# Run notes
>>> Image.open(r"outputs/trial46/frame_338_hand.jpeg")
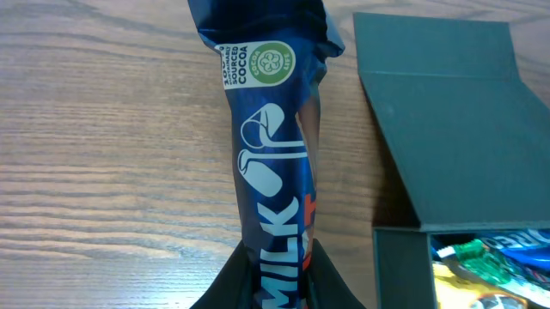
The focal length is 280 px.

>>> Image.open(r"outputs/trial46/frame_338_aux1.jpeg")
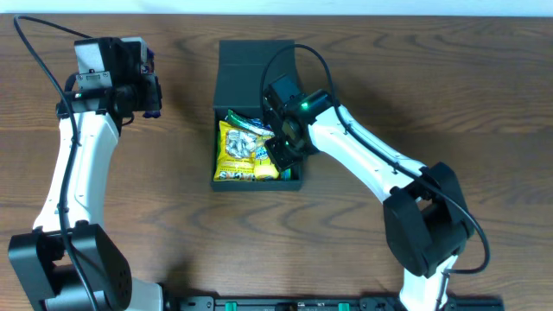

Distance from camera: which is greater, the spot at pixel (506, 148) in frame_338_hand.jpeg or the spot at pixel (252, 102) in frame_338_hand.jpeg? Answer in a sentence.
It's the spot at pixel (506, 148) in frame_338_hand.jpeg.
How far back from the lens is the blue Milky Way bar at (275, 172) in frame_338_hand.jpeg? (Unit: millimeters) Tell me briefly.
About 67 mm from the camera.
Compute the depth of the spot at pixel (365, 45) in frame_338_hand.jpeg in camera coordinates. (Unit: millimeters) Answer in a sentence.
It's roughly 318 mm from the lens.
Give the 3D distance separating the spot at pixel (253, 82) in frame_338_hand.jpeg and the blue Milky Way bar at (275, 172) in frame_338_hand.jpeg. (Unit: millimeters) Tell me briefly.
Estimated: 21 mm.
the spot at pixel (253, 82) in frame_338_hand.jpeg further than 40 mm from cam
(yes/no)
yes
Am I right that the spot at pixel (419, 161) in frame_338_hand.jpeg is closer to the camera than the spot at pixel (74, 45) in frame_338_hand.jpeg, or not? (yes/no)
yes
